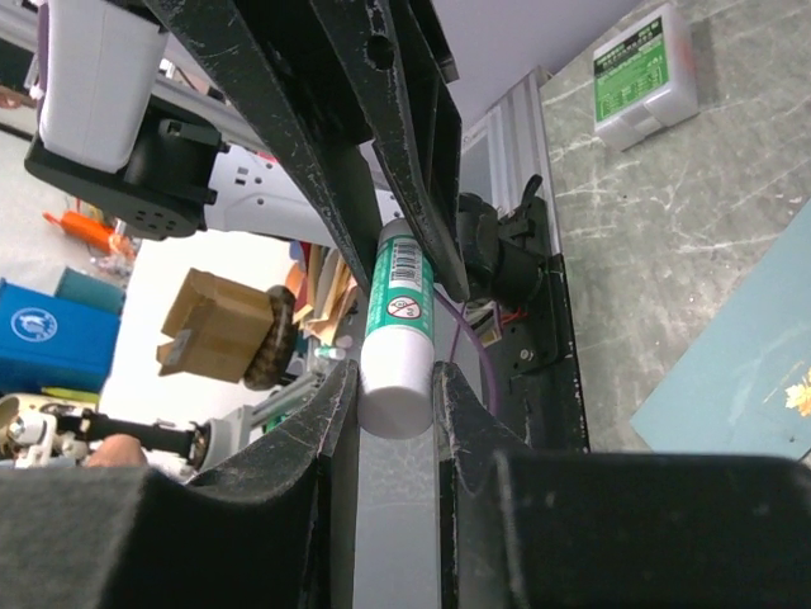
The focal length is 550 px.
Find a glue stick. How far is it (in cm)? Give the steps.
Position in the image: (399, 349)
Endpoints: (366, 327), (432, 330)
Span in pixels = sqrt((432 - 366)^2 + (330 - 327)^2) = 66 px
Physical span ≈ 1.8 cm
Distance from the camera = focal length * physical span / span in pixels = 550 * 1.8 / 66 = 15.0 cm
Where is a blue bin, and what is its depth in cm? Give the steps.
Position in the image: (46, 336)
Endpoints: (30, 391), (59, 298)
Span in pixels = sqrt((59 - 30)^2 + (391 - 298)^2) = 97 px
Physical span ≈ 40.4 cm
Distance from the camera = focal length * physical span / span in pixels = 550 * 40.4 / 97 = 229.1 cm
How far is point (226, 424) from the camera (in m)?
1.083
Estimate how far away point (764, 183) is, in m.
0.425
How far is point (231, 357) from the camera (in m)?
1.605
